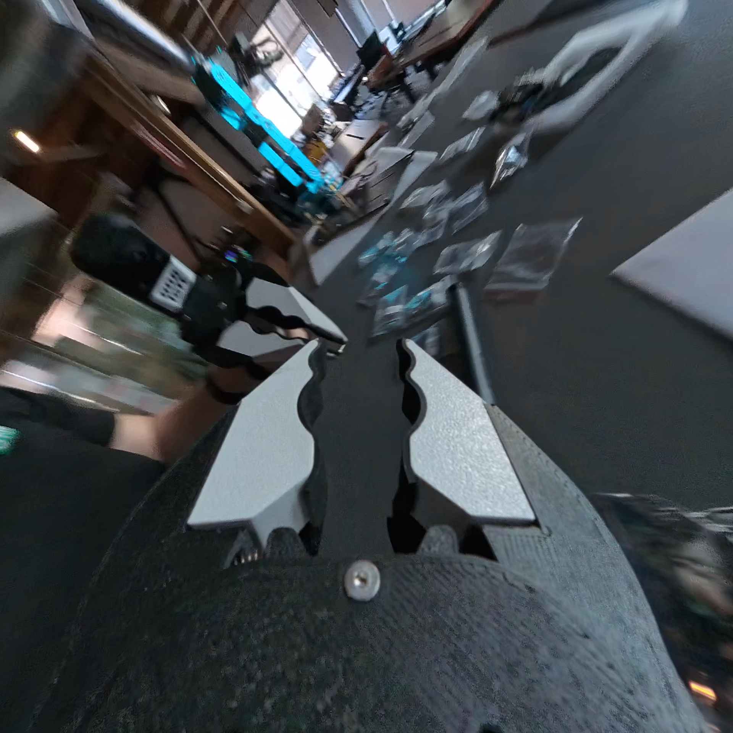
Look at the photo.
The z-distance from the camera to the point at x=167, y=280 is 24.5 cm.
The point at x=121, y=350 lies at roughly 284.2 cm from the camera.
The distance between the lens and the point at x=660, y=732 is 3.8 cm.
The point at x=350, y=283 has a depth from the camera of 46.3 cm.
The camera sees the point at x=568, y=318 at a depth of 19.6 cm.
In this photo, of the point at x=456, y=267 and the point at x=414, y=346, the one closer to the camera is the point at x=414, y=346.
